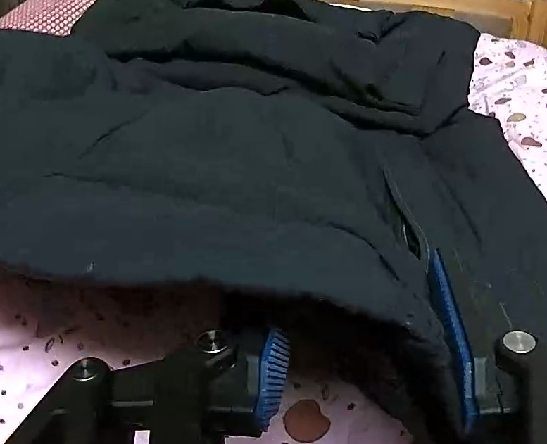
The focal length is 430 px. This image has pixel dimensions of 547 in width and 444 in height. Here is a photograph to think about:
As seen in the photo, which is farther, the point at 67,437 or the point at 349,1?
the point at 349,1

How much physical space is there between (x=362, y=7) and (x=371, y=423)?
1056 millimetres

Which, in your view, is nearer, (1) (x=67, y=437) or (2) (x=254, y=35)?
(1) (x=67, y=437)

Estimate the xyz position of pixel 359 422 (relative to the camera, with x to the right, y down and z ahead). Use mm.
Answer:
(33, 89, 174)

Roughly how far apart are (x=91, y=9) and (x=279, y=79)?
1.040ft

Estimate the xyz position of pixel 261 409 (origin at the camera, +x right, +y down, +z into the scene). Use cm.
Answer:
(-0.4, 3.5, 7.6)

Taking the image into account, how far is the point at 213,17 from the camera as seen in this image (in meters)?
0.391

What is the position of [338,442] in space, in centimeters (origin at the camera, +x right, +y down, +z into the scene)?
(2.3, 9.7, 17.0)

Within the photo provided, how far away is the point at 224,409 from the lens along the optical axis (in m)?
0.074

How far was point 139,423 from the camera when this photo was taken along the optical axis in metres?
0.077

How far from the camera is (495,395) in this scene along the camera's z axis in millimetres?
66

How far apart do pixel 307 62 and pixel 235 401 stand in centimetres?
33.6

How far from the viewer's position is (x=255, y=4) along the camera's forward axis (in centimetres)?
47.1

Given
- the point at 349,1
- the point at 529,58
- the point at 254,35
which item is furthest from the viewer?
the point at 349,1

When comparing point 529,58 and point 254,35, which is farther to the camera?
point 529,58

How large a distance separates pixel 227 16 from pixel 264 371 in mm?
388

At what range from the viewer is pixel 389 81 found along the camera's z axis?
0.366 meters

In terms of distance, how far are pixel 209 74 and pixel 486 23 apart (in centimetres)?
92.5

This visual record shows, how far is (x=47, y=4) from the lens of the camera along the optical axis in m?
0.511

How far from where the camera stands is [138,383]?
0.081 metres

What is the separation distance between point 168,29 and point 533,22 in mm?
941

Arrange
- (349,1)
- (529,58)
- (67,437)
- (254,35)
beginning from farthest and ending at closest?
(349,1) > (529,58) > (254,35) > (67,437)

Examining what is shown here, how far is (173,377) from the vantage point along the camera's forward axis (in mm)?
78
